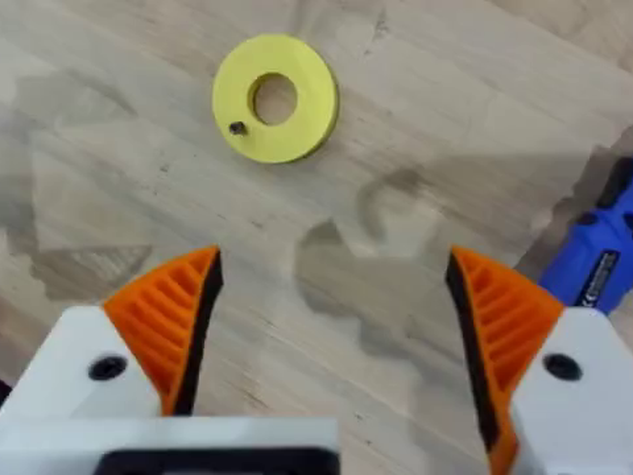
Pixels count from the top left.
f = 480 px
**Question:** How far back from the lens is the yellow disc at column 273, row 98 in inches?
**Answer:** Depth: 13.9 in.

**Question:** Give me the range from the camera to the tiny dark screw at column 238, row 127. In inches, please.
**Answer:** About 13.4 in from the camera.

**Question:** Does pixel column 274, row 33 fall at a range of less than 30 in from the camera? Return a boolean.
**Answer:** true

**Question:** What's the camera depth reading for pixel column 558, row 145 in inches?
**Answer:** About 12.9 in.

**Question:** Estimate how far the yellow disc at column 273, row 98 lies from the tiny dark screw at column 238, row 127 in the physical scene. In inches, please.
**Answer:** Just about 1.4 in.

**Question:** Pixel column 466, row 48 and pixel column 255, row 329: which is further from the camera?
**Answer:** Pixel column 255, row 329 is more distant.

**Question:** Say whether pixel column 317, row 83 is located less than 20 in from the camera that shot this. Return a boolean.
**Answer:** true

